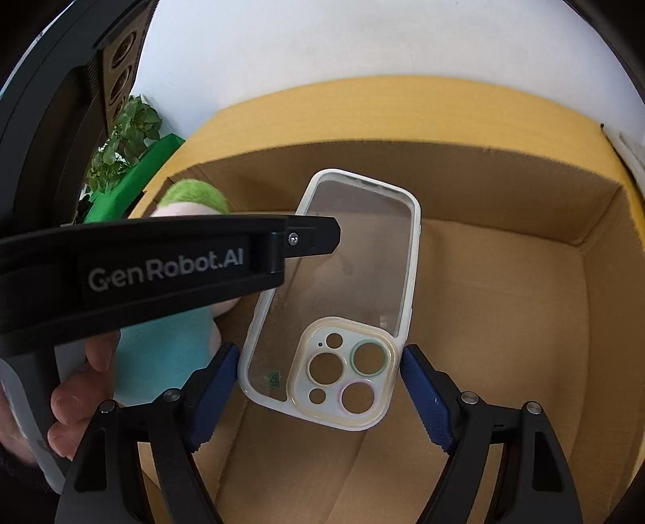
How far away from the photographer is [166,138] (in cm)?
78.6

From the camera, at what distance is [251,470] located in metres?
0.130

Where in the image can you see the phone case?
(343, 289)

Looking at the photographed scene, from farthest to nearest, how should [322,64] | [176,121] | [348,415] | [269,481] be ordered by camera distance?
1. [176,121]
2. [322,64]
3. [269,481]
4. [348,415]

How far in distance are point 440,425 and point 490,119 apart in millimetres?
374

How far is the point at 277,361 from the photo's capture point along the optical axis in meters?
0.113

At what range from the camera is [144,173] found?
75.8cm

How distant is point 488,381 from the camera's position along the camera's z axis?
11.3cm

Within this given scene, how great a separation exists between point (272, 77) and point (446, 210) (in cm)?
63.2

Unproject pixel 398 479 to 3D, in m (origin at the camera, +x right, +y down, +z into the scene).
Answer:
(0.046, 0.118, 0.103)

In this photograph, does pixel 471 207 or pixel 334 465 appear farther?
pixel 471 207

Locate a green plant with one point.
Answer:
(124, 136)

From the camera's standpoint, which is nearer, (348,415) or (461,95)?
(348,415)

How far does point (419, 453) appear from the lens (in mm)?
108

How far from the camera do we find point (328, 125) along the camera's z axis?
1.051 feet

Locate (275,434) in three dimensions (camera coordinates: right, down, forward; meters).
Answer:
(-0.029, 0.105, 0.140)

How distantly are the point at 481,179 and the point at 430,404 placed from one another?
5.85 inches

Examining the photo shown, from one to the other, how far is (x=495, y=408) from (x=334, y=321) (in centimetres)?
8.2

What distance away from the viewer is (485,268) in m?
0.144
